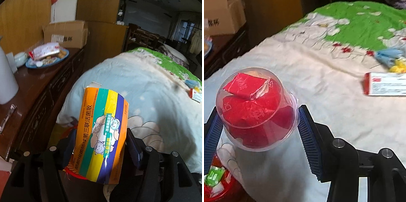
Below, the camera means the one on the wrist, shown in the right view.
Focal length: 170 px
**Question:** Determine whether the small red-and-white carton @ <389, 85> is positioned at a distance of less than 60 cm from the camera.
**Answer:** Yep

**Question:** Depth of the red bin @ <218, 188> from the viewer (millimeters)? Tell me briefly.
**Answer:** Seen from the camera, the red bin @ <218, 188> lies at a depth of 475 mm.

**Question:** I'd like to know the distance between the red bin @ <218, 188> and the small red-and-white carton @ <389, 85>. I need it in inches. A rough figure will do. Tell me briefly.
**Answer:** Straight-line distance, the red bin @ <218, 188> to the small red-and-white carton @ <389, 85>: 23 in.

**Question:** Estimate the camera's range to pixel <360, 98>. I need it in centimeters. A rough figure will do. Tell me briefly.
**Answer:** The camera sees pixel <360, 98> at a depth of 34 cm.

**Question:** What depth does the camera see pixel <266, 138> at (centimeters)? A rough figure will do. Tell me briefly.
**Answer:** In this image, the depth of pixel <266, 138> is roughly 10 cm.

